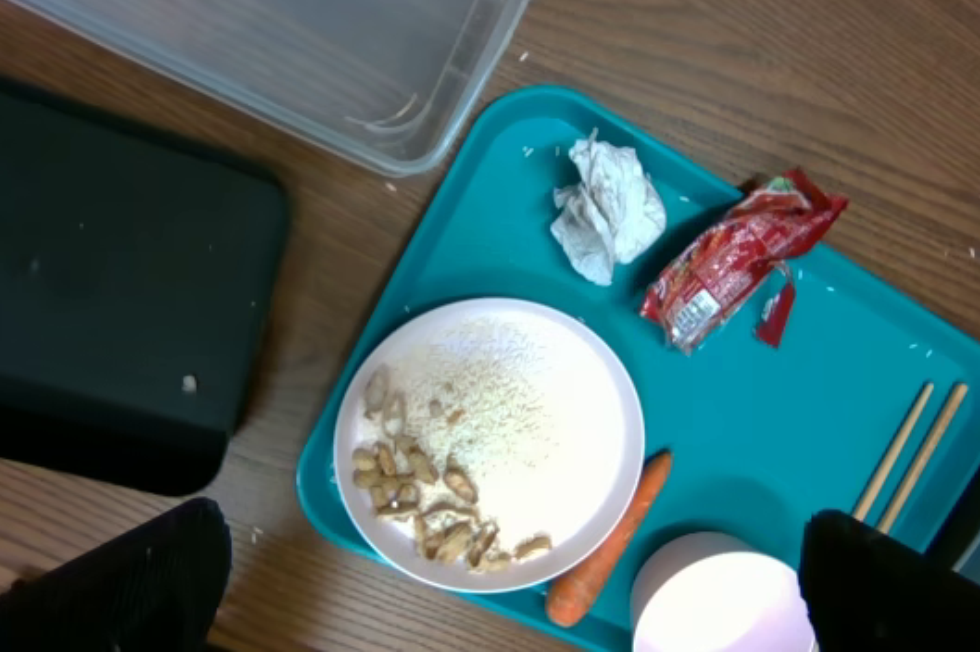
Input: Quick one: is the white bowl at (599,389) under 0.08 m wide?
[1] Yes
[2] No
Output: [2] No
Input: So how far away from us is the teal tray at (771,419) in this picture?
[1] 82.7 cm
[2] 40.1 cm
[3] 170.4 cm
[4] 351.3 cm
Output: [2] 40.1 cm
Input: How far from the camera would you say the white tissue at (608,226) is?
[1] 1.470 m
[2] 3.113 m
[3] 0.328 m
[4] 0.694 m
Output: [3] 0.328 m
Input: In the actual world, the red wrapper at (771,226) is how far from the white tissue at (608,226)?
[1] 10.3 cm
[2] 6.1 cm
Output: [1] 10.3 cm
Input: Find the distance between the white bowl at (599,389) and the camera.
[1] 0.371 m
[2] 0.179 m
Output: [1] 0.371 m
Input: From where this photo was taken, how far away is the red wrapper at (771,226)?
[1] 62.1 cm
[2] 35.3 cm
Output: [2] 35.3 cm
